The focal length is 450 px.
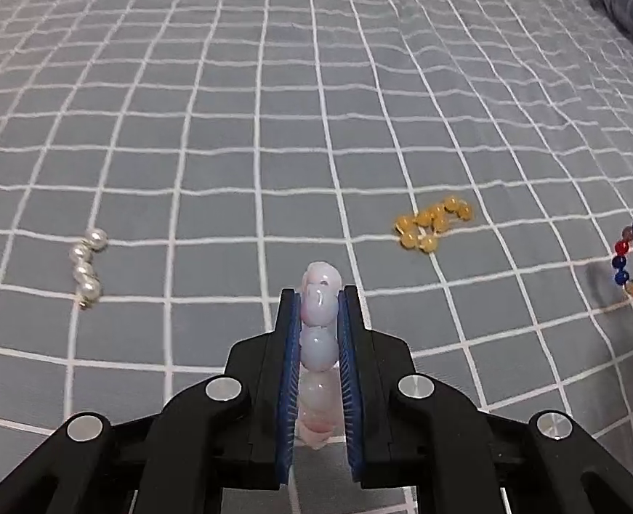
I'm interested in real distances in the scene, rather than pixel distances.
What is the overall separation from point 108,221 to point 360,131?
0.605 feet

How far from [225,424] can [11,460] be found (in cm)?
16.5

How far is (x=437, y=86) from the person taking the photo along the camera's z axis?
0.37m

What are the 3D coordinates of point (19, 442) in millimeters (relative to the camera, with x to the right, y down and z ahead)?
(-136, 91, 161)

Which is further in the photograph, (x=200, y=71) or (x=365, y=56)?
(x=365, y=56)

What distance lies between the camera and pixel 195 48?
0.35 m

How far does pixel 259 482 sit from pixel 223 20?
427mm

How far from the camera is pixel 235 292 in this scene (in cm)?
22.6

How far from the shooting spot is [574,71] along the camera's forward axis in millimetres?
443

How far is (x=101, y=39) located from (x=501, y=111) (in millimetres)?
379

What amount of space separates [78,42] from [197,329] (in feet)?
1.03

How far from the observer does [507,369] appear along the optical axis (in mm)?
219

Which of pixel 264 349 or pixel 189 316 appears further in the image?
pixel 189 316

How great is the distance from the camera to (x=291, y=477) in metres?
0.18

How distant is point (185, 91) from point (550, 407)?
1.074ft

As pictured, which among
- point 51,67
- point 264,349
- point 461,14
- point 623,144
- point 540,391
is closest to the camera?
point 264,349

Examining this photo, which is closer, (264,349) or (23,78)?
(264,349)

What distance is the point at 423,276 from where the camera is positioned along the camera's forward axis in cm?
24.7

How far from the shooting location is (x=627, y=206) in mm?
310

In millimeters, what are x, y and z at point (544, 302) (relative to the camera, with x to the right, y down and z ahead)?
(137, 31, 245)

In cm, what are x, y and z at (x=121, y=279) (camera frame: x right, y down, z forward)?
(-10.3, 1.4, 22.1)

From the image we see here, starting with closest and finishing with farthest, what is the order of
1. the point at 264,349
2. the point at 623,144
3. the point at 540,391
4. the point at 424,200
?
the point at 264,349
the point at 540,391
the point at 424,200
the point at 623,144

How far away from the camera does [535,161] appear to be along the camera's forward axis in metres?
0.33
